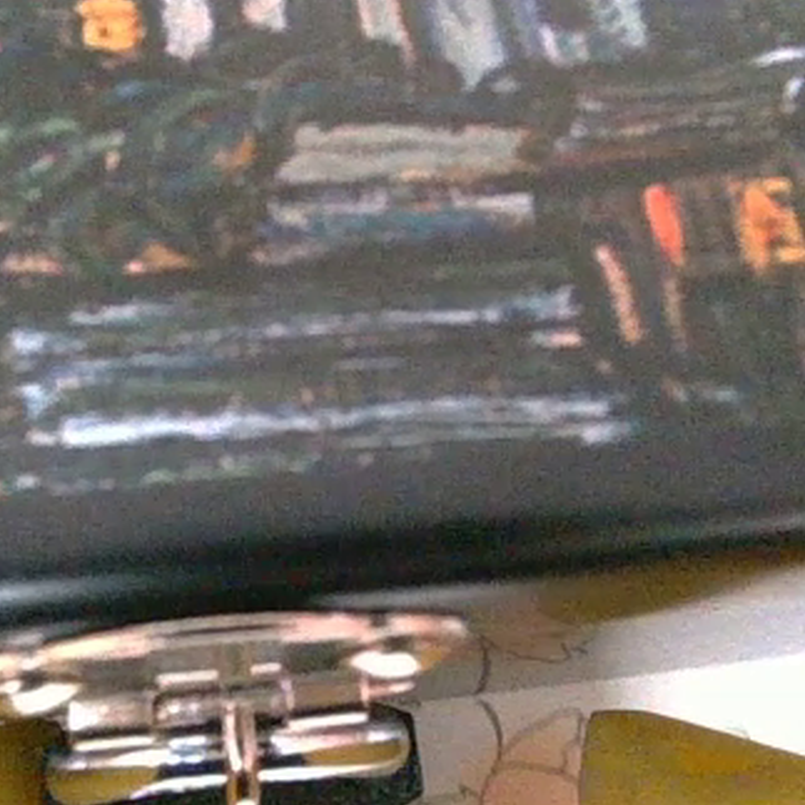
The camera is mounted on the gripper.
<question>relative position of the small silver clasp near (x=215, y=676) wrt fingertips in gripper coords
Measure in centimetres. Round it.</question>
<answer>1 centimetre left, 2 centimetres up, 1 centimetre back</answer>
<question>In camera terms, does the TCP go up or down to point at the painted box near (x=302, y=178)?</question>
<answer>up</answer>
